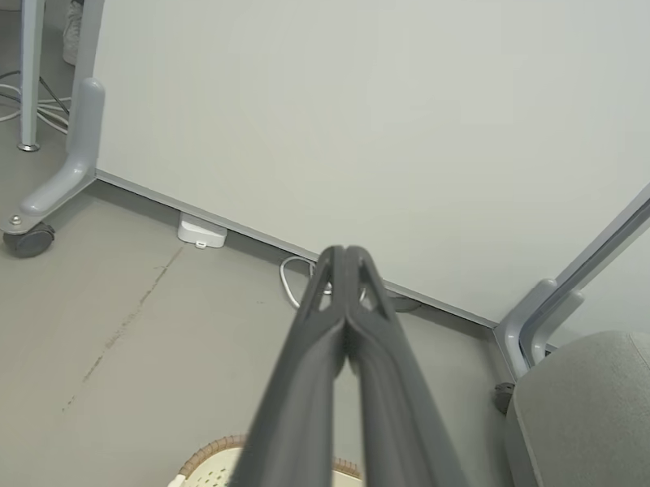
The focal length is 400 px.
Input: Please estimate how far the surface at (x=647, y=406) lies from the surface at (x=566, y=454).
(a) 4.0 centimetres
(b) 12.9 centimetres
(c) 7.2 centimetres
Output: (b)
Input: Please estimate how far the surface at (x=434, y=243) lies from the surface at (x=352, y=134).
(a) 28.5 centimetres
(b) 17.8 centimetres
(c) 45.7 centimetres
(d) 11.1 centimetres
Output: (a)
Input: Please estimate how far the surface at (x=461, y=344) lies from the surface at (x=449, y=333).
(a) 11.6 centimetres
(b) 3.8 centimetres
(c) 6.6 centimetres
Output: (b)
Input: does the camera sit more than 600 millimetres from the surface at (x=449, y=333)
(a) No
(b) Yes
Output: (b)
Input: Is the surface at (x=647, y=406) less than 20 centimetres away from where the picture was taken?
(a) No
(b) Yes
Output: (a)
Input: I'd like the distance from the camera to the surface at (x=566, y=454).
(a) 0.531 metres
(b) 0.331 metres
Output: (a)
